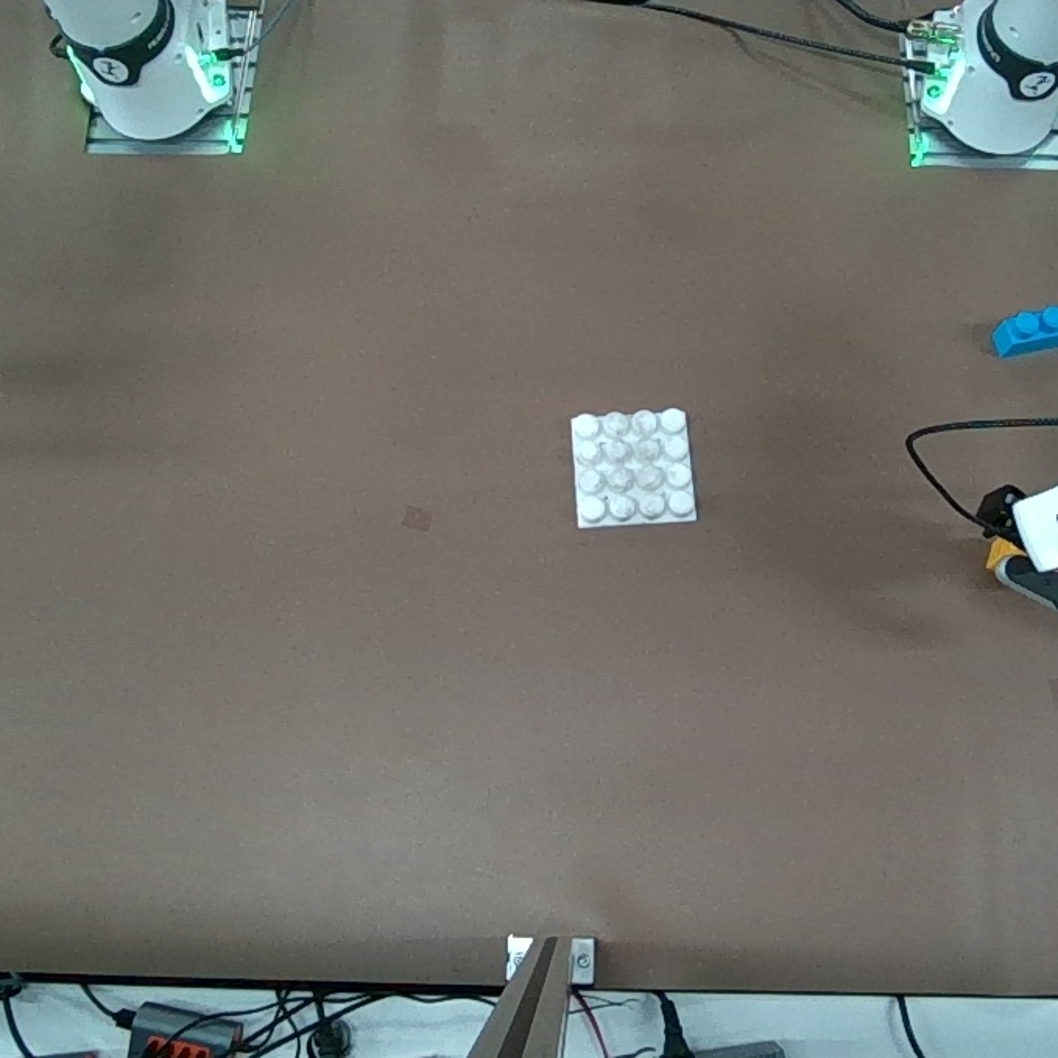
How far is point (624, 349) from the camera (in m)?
1.176
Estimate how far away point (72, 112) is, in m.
1.283
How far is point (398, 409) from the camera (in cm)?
115.2
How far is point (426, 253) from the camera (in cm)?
121.8
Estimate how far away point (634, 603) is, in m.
1.079
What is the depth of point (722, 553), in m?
1.098
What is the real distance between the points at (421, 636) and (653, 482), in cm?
29.8
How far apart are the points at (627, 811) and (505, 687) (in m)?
0.173
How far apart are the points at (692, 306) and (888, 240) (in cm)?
25.5
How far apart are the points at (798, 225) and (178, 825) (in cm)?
96.1
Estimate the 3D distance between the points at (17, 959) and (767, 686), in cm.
77.4
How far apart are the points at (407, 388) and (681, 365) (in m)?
0.315
